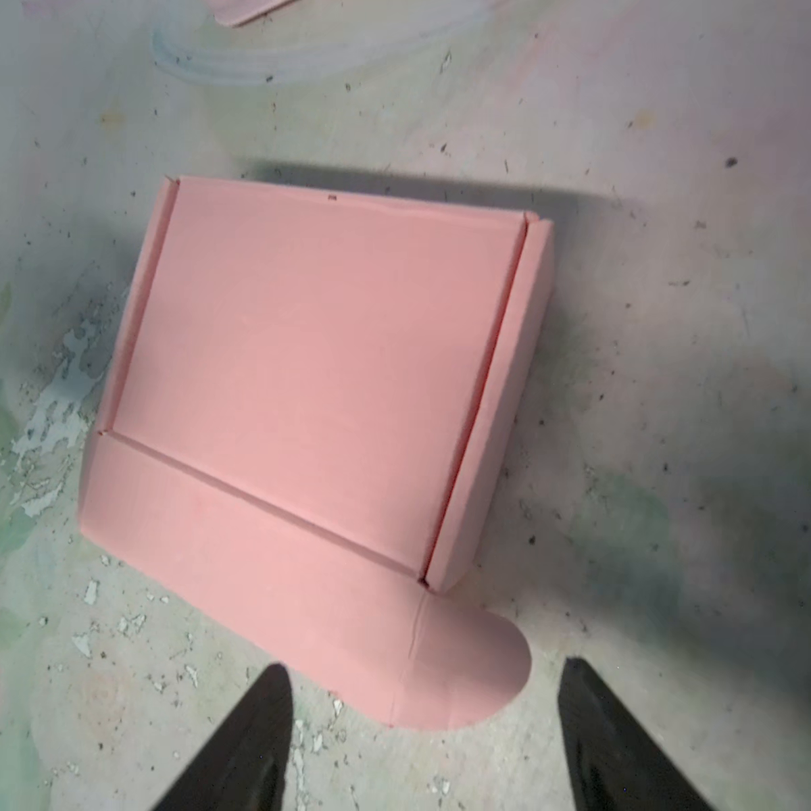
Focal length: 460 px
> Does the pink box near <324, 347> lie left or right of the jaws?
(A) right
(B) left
B
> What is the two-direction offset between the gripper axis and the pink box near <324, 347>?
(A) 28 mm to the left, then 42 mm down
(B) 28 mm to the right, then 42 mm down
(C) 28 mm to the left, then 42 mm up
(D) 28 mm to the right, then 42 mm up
C
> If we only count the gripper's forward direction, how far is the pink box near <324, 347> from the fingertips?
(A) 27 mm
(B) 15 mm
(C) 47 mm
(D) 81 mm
D
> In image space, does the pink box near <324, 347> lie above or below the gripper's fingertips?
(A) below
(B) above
B
